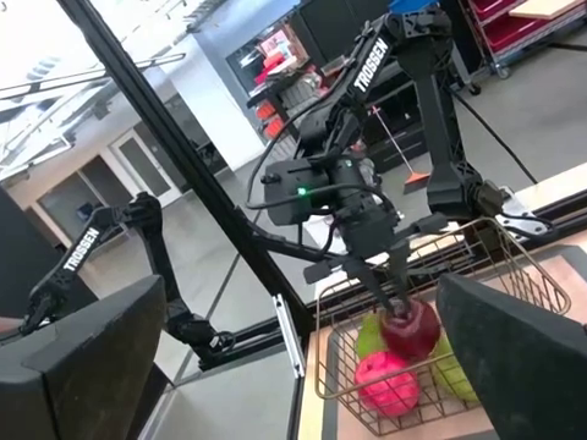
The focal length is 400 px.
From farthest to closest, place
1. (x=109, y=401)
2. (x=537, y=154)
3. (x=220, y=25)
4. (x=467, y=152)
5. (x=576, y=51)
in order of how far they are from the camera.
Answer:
(x=220, y=25) → (x=576, y=51) → (x=467, y=152) → (x=537, y=154) → (x=109, y=401)

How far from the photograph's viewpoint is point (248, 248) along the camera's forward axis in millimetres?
710

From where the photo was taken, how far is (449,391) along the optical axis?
495 mm

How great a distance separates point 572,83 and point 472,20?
4.015 feet

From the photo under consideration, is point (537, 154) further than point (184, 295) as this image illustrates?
No

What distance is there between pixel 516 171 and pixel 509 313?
2.683 m

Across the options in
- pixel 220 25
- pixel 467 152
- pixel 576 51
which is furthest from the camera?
pixel 220 25

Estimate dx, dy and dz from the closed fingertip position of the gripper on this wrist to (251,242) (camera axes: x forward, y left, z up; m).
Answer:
(0.599, 0.079, -0.021)

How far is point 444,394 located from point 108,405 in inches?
21.02

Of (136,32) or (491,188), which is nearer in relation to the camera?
(491,188)

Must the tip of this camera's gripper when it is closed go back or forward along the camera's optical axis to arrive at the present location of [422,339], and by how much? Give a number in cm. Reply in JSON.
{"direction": "forward", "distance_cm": 38.5}

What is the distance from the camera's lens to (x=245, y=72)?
5.106 m

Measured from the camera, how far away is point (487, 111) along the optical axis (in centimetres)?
345.9

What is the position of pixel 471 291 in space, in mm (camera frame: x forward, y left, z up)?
(95, -41, -17)

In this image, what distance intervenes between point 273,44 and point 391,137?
1283 millimetres

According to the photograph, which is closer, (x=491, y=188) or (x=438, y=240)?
(x=491, y=188)

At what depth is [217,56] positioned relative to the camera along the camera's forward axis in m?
5.104

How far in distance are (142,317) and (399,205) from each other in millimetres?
2903

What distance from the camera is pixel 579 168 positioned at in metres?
0.754

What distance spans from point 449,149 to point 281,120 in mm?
2065

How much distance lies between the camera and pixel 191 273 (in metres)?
4.045

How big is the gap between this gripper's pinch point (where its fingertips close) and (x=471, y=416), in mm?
472

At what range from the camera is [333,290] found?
0.834 m

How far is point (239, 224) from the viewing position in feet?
2.275

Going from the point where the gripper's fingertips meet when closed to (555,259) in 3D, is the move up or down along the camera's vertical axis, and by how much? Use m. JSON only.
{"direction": "down", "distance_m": 0.040}

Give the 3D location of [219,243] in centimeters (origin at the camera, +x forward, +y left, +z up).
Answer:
(435.3, 83.4, -26.5)

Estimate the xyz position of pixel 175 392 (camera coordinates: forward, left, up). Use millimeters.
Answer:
(2433, 751, -1096)
